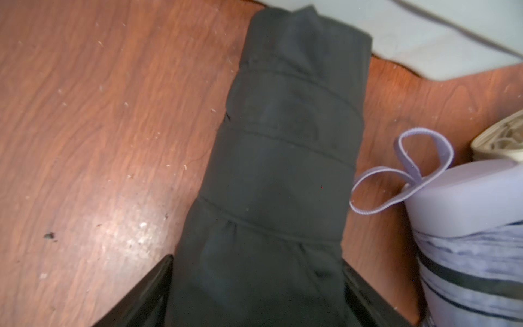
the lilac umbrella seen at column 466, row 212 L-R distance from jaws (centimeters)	right by 10.6
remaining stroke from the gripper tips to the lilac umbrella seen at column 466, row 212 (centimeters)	0.9
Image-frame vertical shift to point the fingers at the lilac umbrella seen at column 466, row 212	up
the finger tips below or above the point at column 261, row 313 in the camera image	above
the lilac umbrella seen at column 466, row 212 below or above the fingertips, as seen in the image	above
